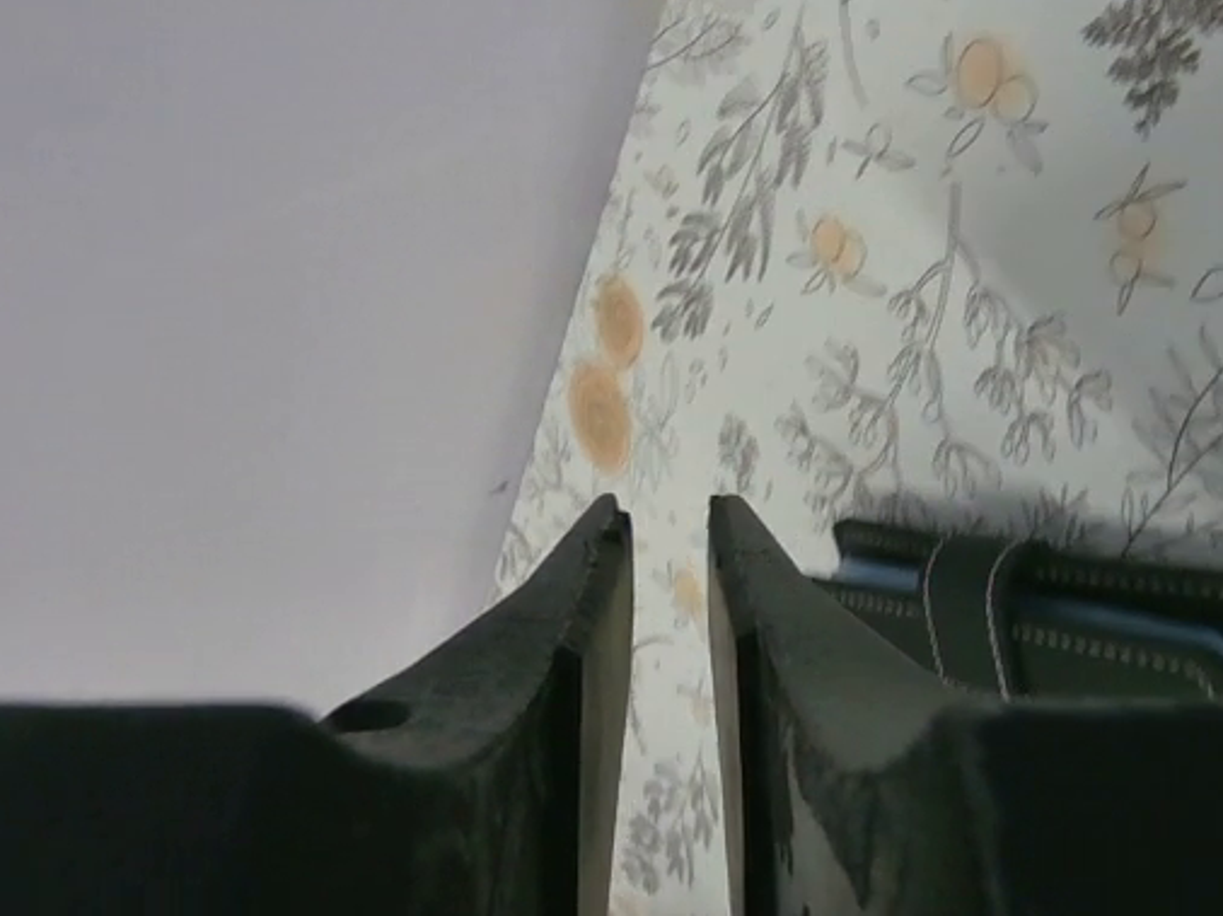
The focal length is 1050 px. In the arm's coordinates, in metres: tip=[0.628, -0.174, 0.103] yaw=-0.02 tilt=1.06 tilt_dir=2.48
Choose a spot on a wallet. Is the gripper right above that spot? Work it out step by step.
Wallet: pixel (1026, 619)
Going straight down, the gripper lands at: (1066, 353)
Error right in the image ≈ 0.010 m (measured parallel to the ground, though from here the point appears left of the landing spot)
Error up in the image ≈ -0.046 m
Image right, in the arm's axes = (cos(yaw), sin(yaw)) = (cos(-0.02), sin(-0.02)) = (1.000, -0.020)
Image up, in the arm's axes = (-sin(yaw), cos(yaw)) = (0.020, 1.000)
Move = error right × image right + error up × image up = 0.010 × (1.000, -0.020) + (-0.046) × (0.020, 1.000) = (0.009, -0.046) m
New position = tip + move = (0.628, -0.174) + (0.009, -0.046) = (0.637, -0.220) m
Length of the move = √(0.009² + (-0.046)²) = 0.047 m
Lined up (within 0.02 m)? 0.047 ≥ 0.02, so no
